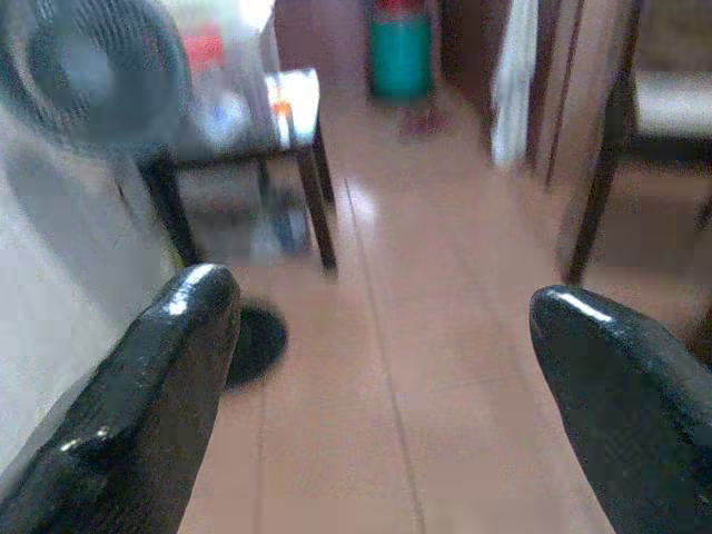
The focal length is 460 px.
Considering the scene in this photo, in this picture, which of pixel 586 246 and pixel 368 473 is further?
pixel 586 246

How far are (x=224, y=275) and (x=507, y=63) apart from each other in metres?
1.603

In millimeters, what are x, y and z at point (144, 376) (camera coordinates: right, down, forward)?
(-30, 15, 61)

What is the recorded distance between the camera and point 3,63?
61.4 centimetres

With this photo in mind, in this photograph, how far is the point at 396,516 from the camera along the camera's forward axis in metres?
0.828

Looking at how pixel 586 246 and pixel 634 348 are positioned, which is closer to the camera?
pixel 634 348

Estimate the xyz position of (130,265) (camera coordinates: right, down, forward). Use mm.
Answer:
(-539, -1, 1049)

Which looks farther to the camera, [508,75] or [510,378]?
[508,75]

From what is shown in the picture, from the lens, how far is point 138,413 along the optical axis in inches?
2.26

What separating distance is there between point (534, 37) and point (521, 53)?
0.059 metres

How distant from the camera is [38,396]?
2.328 feet

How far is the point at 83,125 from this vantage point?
0.670 meters

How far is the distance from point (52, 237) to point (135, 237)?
0.283m

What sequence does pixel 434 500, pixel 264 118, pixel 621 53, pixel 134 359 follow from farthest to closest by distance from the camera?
pixel 621 53
pixel 264 118
pixel 434 500
pixel 134 359

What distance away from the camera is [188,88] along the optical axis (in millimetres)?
664

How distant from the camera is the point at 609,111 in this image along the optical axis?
3.174 feet

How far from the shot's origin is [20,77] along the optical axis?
0.631 m

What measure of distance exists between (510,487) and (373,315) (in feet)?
1.721

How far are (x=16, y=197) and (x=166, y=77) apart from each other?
0.336 meters

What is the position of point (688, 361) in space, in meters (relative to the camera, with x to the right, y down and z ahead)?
(0.047, 0.014, 0.066)

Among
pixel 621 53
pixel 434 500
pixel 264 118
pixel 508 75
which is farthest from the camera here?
pixel 508 75

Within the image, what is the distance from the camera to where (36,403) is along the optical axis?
0.702 meters

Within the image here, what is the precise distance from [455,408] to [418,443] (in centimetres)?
11.2
